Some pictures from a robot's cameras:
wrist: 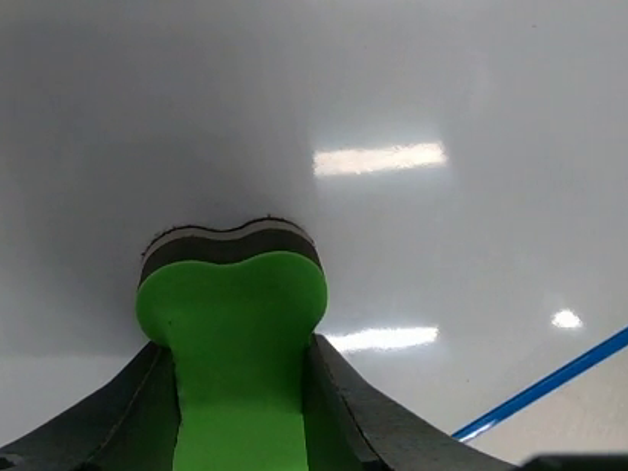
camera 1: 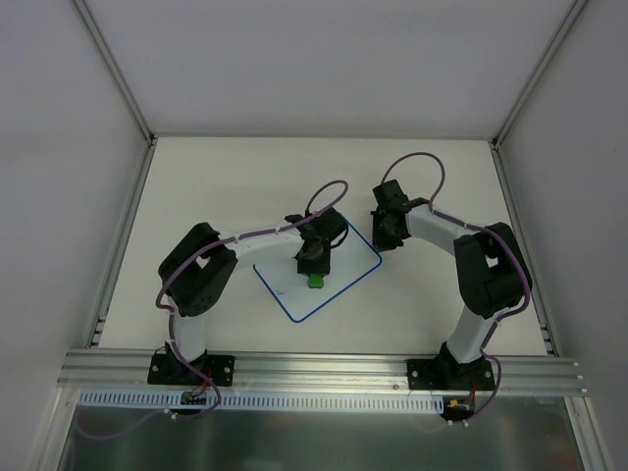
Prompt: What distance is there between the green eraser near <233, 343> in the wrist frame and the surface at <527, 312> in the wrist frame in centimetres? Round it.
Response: 8

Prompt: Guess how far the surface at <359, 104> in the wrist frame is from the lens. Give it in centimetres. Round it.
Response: 13

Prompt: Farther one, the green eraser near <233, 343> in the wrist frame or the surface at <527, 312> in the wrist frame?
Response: surface at <527, 312> in the wrist frame

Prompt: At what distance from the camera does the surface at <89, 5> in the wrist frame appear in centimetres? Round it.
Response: 11

